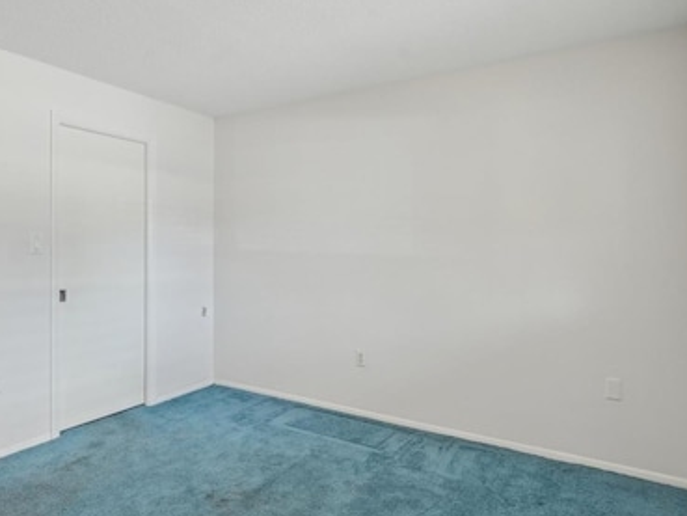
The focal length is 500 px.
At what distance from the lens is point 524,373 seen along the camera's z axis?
3.21m

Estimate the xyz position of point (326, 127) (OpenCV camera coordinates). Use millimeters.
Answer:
(-150, -1018, 3858)

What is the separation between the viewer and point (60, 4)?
86.9 inches

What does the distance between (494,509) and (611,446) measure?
0.92m

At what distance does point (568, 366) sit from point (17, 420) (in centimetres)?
331

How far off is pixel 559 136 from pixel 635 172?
0.44 m

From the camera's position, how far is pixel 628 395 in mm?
2967

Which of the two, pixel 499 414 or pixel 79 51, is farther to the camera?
pixel 499 414

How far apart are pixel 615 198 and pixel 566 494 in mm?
1588

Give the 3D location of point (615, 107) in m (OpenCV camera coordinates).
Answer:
(1.49, -0.85, 2.93)

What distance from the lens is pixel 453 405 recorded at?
135 inches

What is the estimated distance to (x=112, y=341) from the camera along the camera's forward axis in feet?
11.6

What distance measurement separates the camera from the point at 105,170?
3435mm

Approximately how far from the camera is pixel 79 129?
324cm

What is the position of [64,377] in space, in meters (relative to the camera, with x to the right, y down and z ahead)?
(-1.88, 0.79, 3.20)

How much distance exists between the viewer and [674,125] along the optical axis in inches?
111

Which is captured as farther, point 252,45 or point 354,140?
point 354,140

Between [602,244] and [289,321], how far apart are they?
7.43ft

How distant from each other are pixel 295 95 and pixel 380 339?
1956 mm

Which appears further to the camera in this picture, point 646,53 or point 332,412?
point 332,412

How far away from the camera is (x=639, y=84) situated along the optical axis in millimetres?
2875
